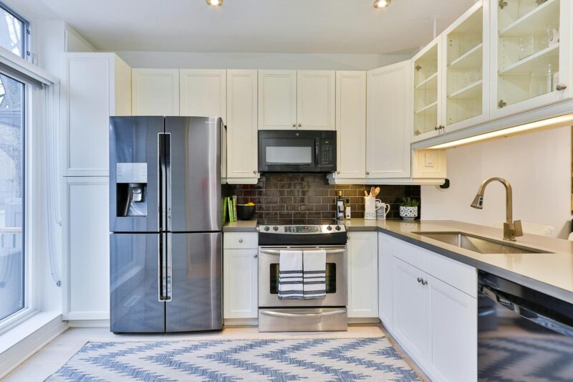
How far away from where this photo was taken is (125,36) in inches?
111

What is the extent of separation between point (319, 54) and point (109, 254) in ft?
9.24

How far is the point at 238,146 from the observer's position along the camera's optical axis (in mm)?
2912

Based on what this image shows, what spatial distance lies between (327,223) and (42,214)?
2.47m

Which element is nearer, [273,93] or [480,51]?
[480,51]

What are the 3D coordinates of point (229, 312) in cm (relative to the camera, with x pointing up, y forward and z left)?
(-105, 262, 50)

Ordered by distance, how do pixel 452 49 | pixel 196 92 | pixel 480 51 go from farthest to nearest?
1. pixel 196 92
2. pixel 452 49
3. pixel 480 51

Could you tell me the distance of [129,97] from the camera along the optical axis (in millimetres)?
2834

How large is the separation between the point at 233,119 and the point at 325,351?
2164 mm

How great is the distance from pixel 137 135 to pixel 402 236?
2.20m

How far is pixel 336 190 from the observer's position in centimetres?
322

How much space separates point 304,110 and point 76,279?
2534mm

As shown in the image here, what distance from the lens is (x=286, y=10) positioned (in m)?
2.39

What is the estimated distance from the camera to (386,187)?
3223 mm

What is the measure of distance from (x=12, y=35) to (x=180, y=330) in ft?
8.88

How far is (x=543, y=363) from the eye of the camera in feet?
3.69

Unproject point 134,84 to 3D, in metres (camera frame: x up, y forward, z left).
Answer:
(1.01, 2.87, 1.45)

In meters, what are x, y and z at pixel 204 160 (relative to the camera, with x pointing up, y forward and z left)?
(0.25, 2.46, 0.67)

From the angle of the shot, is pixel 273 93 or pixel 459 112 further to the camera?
pixel 273 93

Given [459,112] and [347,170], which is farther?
[347,170]

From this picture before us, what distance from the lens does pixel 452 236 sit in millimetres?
2348

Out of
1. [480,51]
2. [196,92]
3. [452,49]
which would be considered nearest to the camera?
[480,51]

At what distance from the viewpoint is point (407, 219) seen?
302 centimetres
